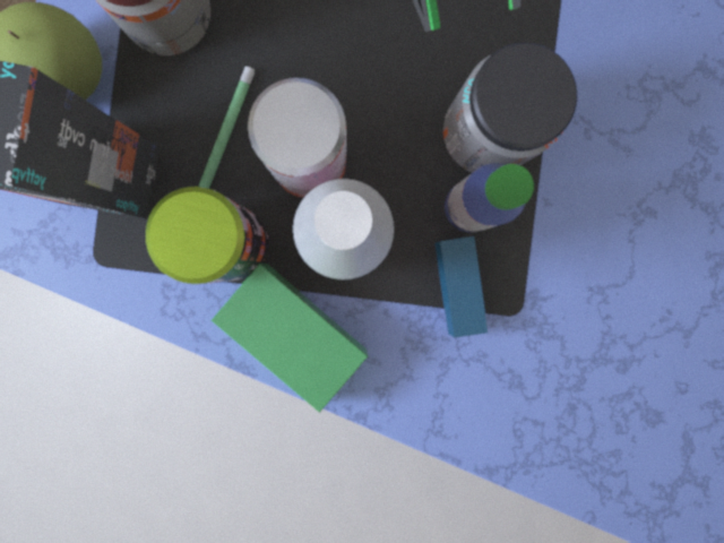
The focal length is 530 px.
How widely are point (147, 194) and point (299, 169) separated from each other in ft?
0.595

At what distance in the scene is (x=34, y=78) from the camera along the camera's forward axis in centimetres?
28.3

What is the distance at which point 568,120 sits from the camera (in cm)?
37.7

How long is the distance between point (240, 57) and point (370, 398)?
330mm

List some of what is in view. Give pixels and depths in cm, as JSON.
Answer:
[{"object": "block", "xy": [460, 287], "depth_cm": 45.2}, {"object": "bottle", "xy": [343, 229], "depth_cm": 27.3}, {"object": "can", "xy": [205, 238], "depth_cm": 35.2}, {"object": "jar", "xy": [510, 108], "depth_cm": 37.6}]

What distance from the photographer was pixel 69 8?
1.539 feet

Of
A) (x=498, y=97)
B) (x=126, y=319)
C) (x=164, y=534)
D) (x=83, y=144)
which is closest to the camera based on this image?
(x=83, y=144)

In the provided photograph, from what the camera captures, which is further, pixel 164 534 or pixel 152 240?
pixel 164 534

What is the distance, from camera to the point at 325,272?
33.0 centimetres

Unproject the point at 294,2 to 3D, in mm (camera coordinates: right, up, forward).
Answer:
(-61, 242, 475)

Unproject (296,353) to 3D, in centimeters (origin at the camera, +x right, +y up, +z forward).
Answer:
(-5.3, -6.7, 43.3)

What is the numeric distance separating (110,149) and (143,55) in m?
0.139

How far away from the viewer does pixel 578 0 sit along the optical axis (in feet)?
1.584

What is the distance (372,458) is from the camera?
1326 mm

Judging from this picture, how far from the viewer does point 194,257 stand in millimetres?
352

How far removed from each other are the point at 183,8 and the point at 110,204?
0.165m

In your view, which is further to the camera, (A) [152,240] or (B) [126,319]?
(B) [126,319]

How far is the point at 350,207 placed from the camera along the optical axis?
10.75 inches
